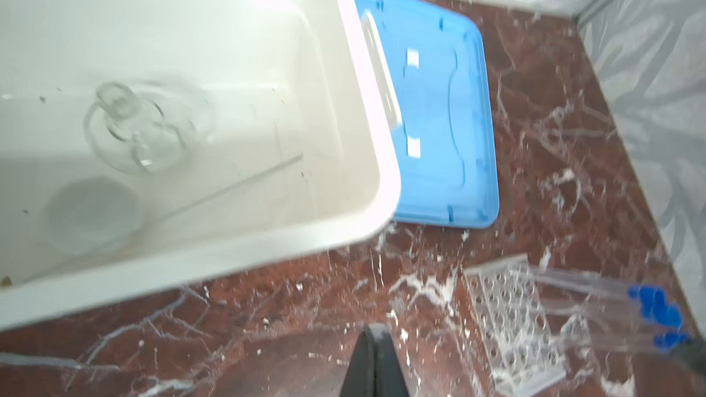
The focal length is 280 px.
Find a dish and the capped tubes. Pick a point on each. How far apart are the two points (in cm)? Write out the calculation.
Dish: pixel (94, 210), depth ≈ 23.7 cm
Capped tubes: pixel (609, 285), depth ≈ 42.2 cm
Difference across the image ≈ 61.2 cm
Depth difference = 42.2 - 23.7 = 18.5 cm
Total distance = sqrt(difference across the image^2 + depth difference^2) = sqrt(61.2^2 + 18.5^2) = 63.9 cm
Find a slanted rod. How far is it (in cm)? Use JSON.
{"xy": [238, 184], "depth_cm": 29.8}
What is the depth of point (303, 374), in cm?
27.1
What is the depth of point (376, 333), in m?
0.301
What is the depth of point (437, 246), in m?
0.354
